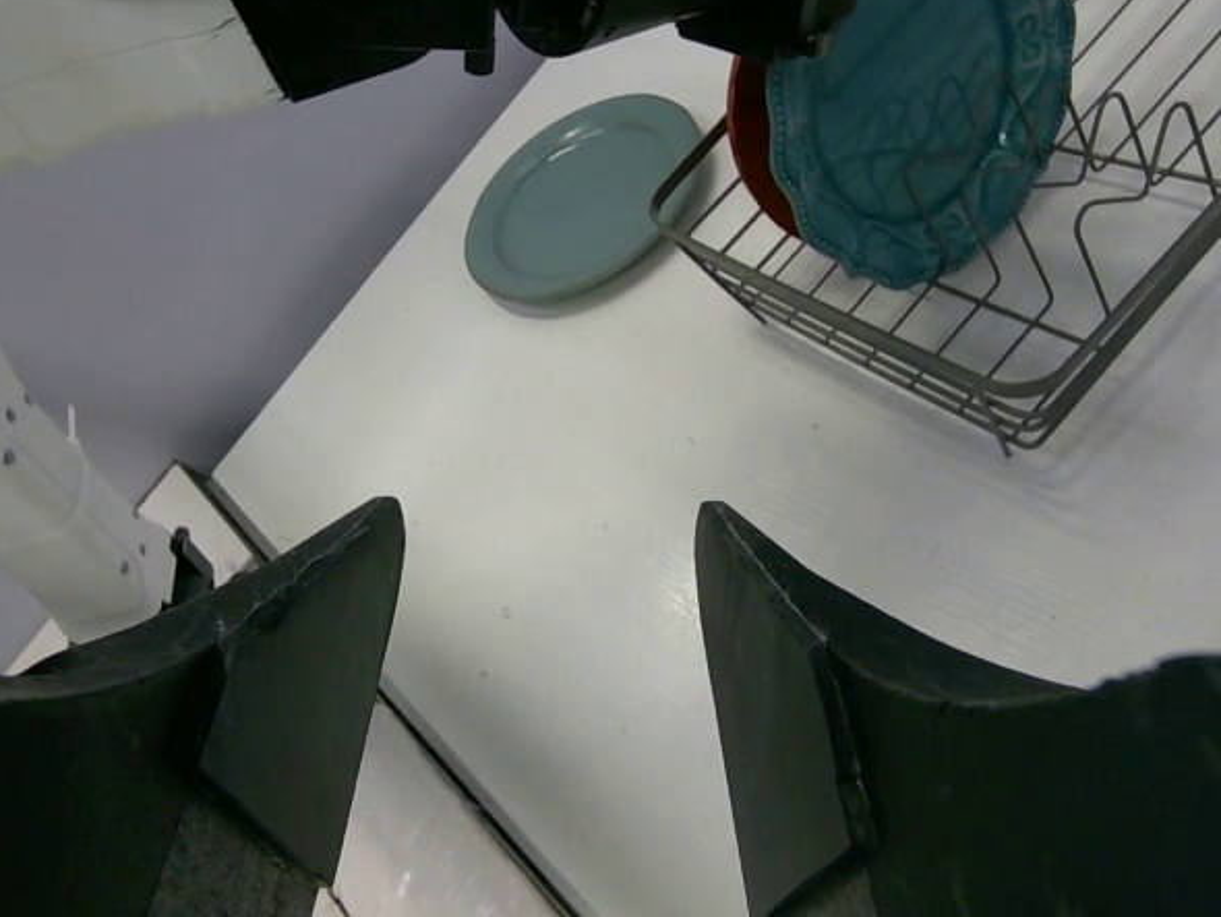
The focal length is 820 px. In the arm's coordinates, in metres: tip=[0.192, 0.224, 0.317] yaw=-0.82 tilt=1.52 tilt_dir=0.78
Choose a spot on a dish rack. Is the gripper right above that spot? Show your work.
Dish rack: at (1006, 338)
Spot straight below the gripper: (906, 811)
Offset right in the picture ≈ 0.106 m
Offset up in the picture ≈ 0.224 m
Picture right, in the arm's axes = (cos(yaw), sin(yaw)) = (cos(-0.82), sin(-0.82)) = (0.682, -0.731)
Picture up, in the arm's axes = (-sin(yaw), cos(yaw)) = (0.731, 0.682)
Move = offset right · picture right + offset up · picture up = 0.106 · (0.682, -0.731) + 0.224 · (0.731, 0.682) = (0.236, 0.075) m
Goal = tip + move = (0.192, 0.224) + (0.236, 0.075) = (0.428, 0.299) m
Distance to move = √(0.236² + 0.075²) = 0.248 m
Lined up (within 0.02 m)? 0.248 ≥ 0.02, so no
